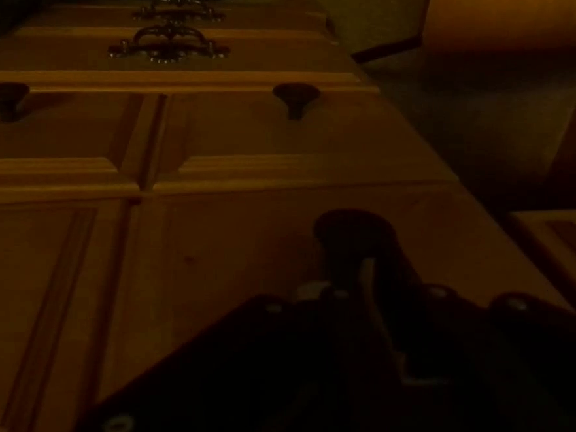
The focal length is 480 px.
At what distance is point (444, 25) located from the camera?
15.47 inches

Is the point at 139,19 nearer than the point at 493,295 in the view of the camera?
No

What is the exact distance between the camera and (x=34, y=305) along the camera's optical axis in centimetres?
17.3

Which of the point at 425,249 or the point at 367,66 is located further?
the point at 367,66

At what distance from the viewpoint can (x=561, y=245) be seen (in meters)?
0.218

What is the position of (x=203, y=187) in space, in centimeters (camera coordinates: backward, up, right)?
(-25.2, 1.5, -4.4)

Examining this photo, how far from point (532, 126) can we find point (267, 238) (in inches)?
34.04

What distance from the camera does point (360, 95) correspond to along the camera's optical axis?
1.254ft

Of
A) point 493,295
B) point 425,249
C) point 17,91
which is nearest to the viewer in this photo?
point 493,295

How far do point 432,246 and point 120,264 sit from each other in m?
0.134

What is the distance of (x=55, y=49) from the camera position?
431 mm

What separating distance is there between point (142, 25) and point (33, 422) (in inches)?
18.54

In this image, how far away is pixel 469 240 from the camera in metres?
0.220

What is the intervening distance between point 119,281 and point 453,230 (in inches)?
5.89

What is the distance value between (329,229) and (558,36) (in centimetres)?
36.7

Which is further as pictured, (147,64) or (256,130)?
(147,64)

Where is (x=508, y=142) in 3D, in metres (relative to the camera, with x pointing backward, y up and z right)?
(-0.928, 0.140, 0.422)

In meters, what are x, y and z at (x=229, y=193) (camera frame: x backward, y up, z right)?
(-0.247, 0.012, -0.030)

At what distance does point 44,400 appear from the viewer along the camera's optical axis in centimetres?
14.0

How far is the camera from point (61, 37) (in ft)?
1.526

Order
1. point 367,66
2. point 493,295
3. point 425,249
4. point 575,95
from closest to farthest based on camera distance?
1. point 493,295
2. point 425,249
3. point 367,66
4. point 575,95

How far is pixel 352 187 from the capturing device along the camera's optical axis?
0.256 meters

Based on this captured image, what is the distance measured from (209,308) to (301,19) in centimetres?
50.8
